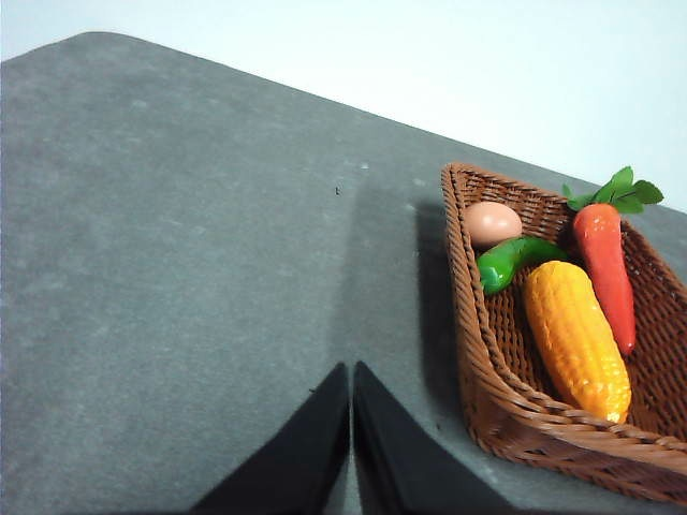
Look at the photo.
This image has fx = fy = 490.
Operator: Judging by depth from the camera, is the pinkish egg at (493, 223) closer or farther than the brown wicker basket at (506, 397)?
Robot: Farther.
Operator: right or left: where does the red carrot at (608, 269) have to go to get to the pinkish egg at (493, 223)?
Robot: Left.
Operator: Is the Euclidean distance from the gripper fingertips to the green pepper at (514, 261) greater than 100 mm? Reply YES or NO.
Robot: YES.
Operator: For horizontal centring in the photo, must the brown wicker basket at (506, 397) travel left or right?
Robot: Left.
Operator: To line up with the corn at (575, 338), should the gripper head left or head right?
Robot: Right.
Operator: The green pepper at (514, 261) remains still. In the picture, must the brown wicker basket at (506, 397) travel down or up to get to it?
Robot: Up.
Operator: To bring the corn at (575, 338) over to the pinkish egg at (493, 223), does the robot need to move it down or up in the image?
Robot: Up.
